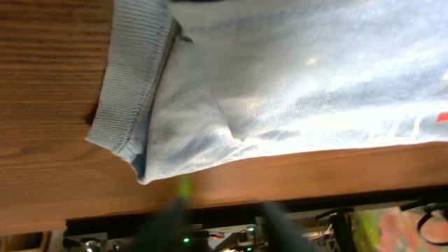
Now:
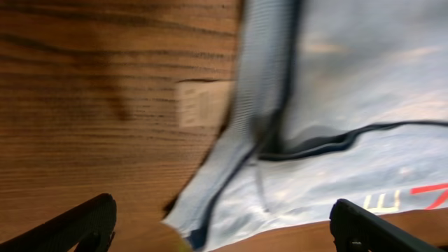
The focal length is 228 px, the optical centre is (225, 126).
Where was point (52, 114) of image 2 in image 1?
out of view
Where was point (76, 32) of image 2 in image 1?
out of view
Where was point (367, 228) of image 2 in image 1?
on the gripper
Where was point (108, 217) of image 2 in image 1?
on the gripper
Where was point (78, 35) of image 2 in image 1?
out of view
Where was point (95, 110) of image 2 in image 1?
out of view
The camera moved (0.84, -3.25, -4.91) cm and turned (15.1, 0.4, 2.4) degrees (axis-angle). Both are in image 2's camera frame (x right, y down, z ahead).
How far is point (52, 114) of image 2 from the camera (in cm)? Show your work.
Same point in image 1: out of view, so can't triangulate
Depth by eye ~ 9.9 cm
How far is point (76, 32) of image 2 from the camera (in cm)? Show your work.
Same point in image 1: out of view, so can't triangulate
Depth by eye ~ 7.8 cm
